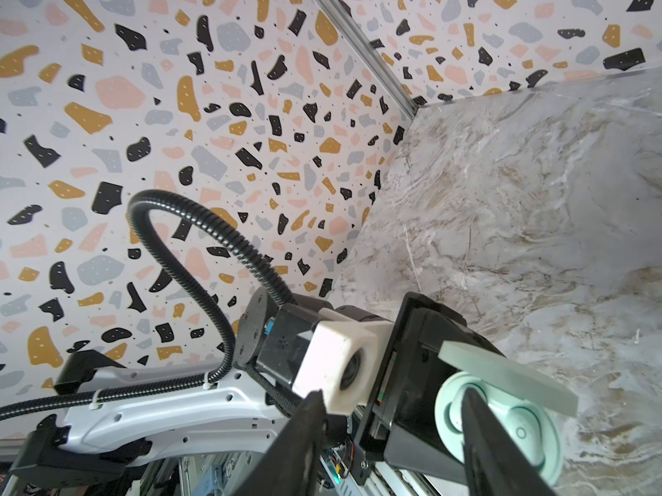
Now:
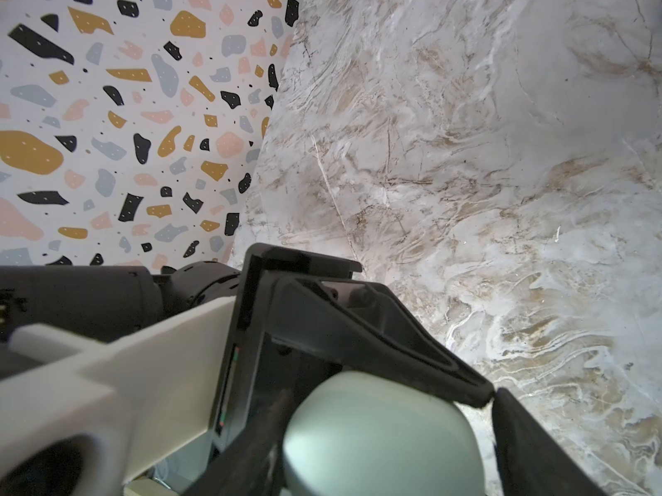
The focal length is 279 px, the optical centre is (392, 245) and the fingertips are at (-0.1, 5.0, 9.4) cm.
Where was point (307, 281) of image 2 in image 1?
[445, 316]
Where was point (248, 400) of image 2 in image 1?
[403, 383]
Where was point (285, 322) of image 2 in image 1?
[433, 336]
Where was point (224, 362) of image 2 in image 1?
[380, 365]
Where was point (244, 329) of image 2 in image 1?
[400, 341]
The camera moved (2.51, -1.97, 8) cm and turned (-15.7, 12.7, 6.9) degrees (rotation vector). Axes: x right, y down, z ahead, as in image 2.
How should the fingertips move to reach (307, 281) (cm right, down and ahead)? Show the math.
Match in image 1: (445, 316)
Lens distortion: small
Corrected for the turn = (445, 316) rotated by (15.7, -12.7, -6.9) degrees = (385, 235)
Shift in x = 385 - 307 = 78 px
Pixels from centre = 385 - 392 = -7 px
Depth = (focal length * move right - pixels from centre * move ahead) / shift = (279 * 2.51 - (-7) * 8) / 78 = (700.29 - (-56)) / 78 = 756.29 / 78 = 9.7 cm
Right of the camera = (x - centre x) * depth / focal length = (307 - 392) * 9.7 / 279 = -3.0 cm
Down from the camera = (y - centre y) * depth / focal length = (281 - 245) * 9.7 / 279 = 1.3 cm
From the fingertips = (right, down, depth) - fingertips = (-3.0, 1.3, 9.7) - (-0.1, 5.0, 9.4) = (-2.9, -3.7, 0.3) cm
Between the fingers? no
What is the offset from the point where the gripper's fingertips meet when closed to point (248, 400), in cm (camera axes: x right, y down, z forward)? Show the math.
Match in image 1: (403, 383)
Lens distortion: small
Corrected for the turn = (403, 383) rotated by (15.7, -12.7, -6.9) degrees = (353, 300)
Shift in x = 353 - 248 = 105 px
Pixels from centre = 353 - 392 = -39 px
Depth = (focal length * move right - pixels from centre * move ahead) / shift = (279 * 2.51 - (-39) * 8) / 105 = (700.29 - (-312)) / 105 = 1012.29 / 105 = 9.6 cm
Right of the camera ~ -5.0 cm
Down from the camera ~ 5.0 cm
From the fingertips = (right, down, depth) - fingertips = (-5.0, 5.0, 9.6) - (-0.1, 5.0, 9.4) = (-4.9, 0.0, 0.2) cm
Between the fingers? maybe
